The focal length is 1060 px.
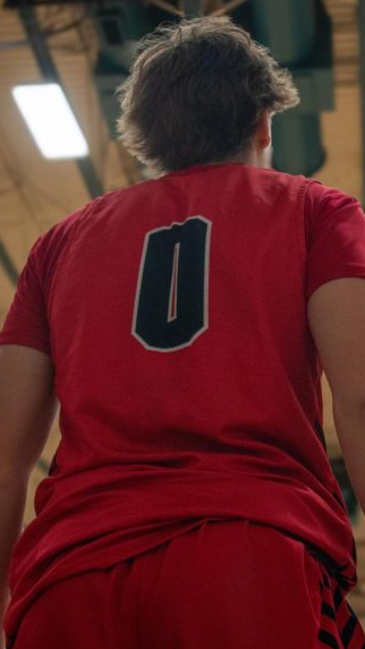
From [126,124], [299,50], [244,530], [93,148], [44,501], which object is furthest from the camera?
[93,148]

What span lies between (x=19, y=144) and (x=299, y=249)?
34.0 ft

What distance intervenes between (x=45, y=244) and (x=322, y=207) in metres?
0.52

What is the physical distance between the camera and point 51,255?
6.22 feet

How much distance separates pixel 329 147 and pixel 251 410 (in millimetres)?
10314

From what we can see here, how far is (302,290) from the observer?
5.32ft

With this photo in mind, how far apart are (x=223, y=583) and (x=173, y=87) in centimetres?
95

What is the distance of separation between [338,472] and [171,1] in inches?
202

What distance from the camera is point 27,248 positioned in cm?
1286

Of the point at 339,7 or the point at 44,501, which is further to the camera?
the point at 339,7

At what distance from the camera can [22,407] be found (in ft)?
5.83

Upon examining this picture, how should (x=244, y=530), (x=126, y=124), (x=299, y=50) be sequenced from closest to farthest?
(x=244, y=530) → (x=126, y=124) → (x=299, y=50)

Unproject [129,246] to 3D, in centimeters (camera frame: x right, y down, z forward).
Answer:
(-9, -13, 174)

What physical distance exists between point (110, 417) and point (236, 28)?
832 mm

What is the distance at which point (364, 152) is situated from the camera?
36.3 ft

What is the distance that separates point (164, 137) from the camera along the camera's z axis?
1919 mm

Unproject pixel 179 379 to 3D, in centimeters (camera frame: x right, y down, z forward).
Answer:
(0, 8, 152)

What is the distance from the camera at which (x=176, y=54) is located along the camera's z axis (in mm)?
1927

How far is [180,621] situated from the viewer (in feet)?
4.25

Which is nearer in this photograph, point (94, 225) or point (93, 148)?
point (94, 225)

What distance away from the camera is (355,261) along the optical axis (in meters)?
1.60

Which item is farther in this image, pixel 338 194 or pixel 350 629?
pixel 338 194

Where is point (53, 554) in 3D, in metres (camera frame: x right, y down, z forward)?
(-0.17, 0.30, 1.44)
